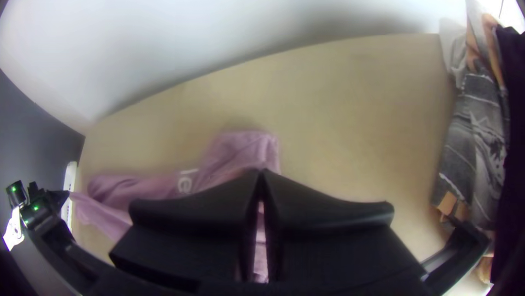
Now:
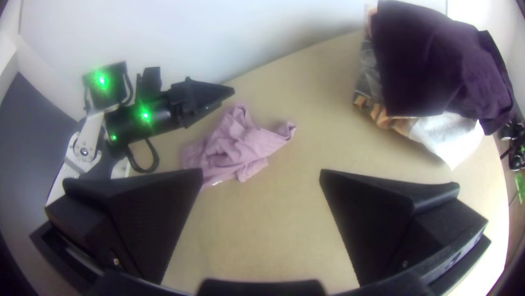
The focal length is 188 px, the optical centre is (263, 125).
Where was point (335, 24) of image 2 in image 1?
[373, 12]
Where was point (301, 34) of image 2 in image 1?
[316, 14]
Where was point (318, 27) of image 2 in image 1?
[346, 9]
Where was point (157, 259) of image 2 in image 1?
on the gripper
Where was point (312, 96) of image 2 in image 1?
[351, 166]
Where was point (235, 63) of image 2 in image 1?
[202, 49]
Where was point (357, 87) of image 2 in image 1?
[447, 170]
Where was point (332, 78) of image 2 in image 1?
[396, 126]
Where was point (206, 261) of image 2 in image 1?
out of view
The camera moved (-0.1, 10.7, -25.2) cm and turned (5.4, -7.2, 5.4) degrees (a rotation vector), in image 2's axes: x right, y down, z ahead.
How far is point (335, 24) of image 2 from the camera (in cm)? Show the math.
In image 1: (373, 12)
Lens distortion: too large to triangulate
Depth by eye ~ 53.1 cm
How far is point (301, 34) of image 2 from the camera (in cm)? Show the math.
In image 1: (316, 14)
Lens distortion: too large to triangulate
Depth by eye ~ 57.4 cm
